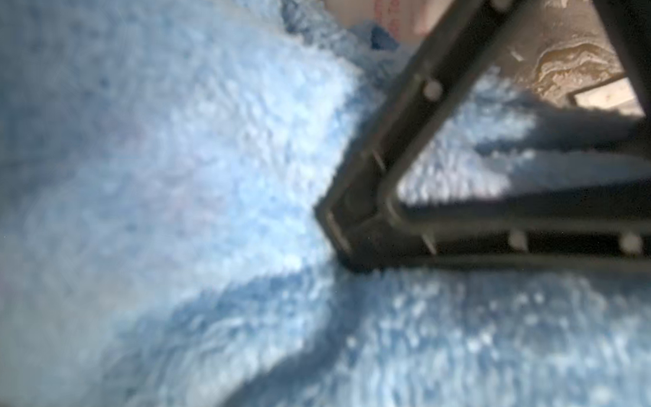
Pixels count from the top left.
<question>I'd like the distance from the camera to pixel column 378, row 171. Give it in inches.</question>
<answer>The depth is 2.7 inches.</answer>
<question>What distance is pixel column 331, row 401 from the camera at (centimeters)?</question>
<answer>Maybe 6.7 centimeters.</answer>
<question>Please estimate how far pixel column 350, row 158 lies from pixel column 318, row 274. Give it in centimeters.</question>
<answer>approx 2.2 centimeters</answer>
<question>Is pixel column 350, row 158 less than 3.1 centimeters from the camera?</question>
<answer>No.</answer>
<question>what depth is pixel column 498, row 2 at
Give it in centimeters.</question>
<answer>4.8 centimeters, roughly.</answer>
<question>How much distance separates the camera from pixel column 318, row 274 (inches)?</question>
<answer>3.1 inches, roughly.</answer>
